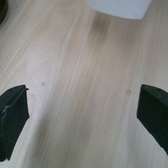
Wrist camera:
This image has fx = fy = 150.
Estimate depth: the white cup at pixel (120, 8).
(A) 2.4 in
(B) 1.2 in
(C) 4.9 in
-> C
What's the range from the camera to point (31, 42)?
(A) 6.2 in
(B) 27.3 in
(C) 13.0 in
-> A
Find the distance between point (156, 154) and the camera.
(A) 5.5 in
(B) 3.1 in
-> A
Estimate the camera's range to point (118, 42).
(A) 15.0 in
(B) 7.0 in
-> B
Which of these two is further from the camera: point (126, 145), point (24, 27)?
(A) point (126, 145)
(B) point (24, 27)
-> B
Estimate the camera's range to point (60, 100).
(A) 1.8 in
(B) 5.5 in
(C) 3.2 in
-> B
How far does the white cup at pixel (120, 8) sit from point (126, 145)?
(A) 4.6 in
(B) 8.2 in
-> A
